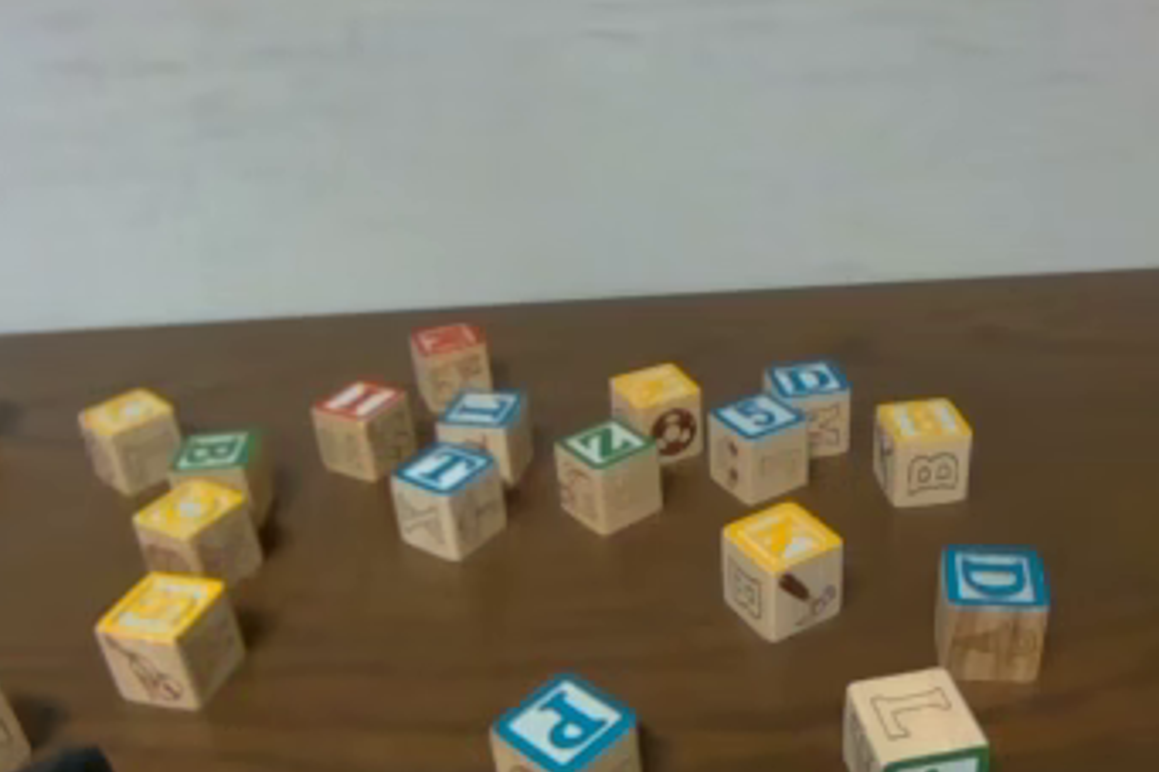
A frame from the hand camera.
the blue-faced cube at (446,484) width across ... 0.04 m
